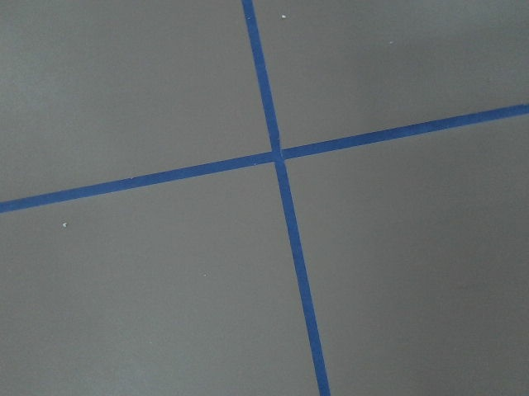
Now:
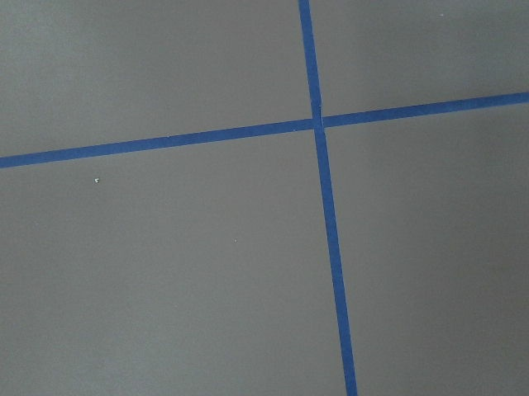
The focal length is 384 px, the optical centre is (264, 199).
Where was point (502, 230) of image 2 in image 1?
[465, 249]
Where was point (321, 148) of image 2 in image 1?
[282, 180]
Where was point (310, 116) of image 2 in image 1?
[269, 150]
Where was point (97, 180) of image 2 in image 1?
[65, 224]
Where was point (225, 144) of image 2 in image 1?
[187, 182]
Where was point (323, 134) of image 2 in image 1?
[283, 165]
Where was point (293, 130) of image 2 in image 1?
[254, 164]
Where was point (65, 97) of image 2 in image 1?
[28, 145]
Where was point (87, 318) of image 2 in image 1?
[62, 361]
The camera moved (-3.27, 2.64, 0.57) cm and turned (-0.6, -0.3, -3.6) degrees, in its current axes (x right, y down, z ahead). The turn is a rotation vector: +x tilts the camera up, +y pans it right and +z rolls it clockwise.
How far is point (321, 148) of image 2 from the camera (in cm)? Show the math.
Same point in image 1: (282, 180)
Lens distortion: small
With the camera's turn undone = (282, 180) rotated by (0.6, 0.3, 3.6) degrees = (285, 177)
Parallax in x = 285 − 321 = -36 px
Pixels from centre = 285 − 264 = 21 px
Depth = (focal length × move right − pixels from centre × move ahead) ÷ parallax = (384 × (-3.27) − 21 × 0.57) ÷ (-36) = (-1255.68 − 11.97) ÷ (-36) = -1267.65 ÷ (-36) = 35.2 cm
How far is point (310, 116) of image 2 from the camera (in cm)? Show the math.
Same point in image 1: (269, 150)
Lens distortion: small
With the camera's turn undone = (269, 150) rotated by (0.6, 0.3, 3.6) degrees = (274, 146)
Parallax in x = 274 − 310 = -36 px
Pixels from centre = 274 − 264 = 10 px
Depth = (focal length × move right − pixels from centre × move ahead) ÷ parallax = (384 × (-3.27) − 10 × 0.57) ÷ (-36) = (-1255.68 − 5.7) ÷ (-36) = -1261.38 ÷ (-36) = 35.0 cm
